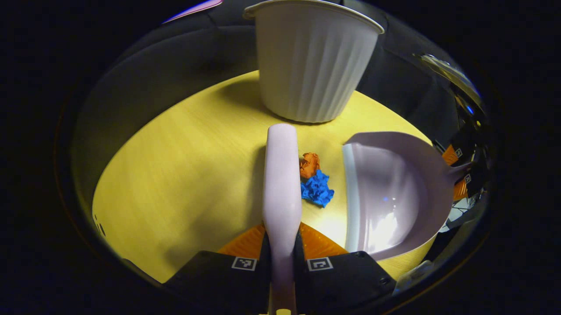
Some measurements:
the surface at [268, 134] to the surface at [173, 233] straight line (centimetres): 19.6
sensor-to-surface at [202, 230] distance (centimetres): 13.1
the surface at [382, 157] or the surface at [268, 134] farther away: surface at [382, 157]
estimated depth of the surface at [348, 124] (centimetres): 22.4
